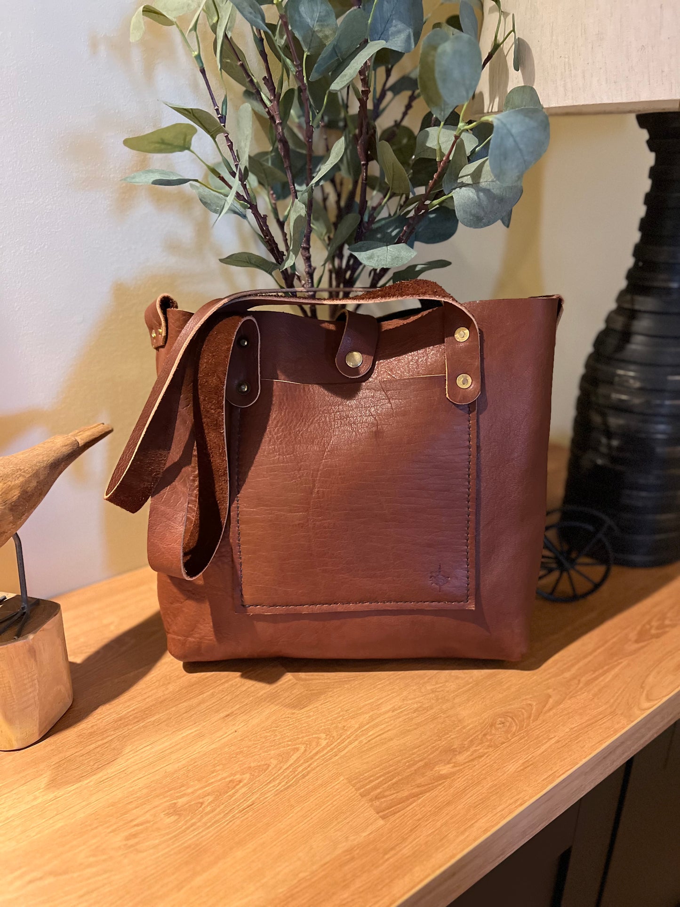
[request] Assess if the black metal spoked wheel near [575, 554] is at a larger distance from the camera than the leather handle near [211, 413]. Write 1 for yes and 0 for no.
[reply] 1
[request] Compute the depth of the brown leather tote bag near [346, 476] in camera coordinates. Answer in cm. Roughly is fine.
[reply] about 70 cm
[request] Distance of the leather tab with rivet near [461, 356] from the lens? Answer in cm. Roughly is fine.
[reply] about 68 cm
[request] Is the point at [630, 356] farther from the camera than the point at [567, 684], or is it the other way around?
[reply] the point at [630, 356]
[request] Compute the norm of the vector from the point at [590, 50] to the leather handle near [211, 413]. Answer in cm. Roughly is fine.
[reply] about 43 cm
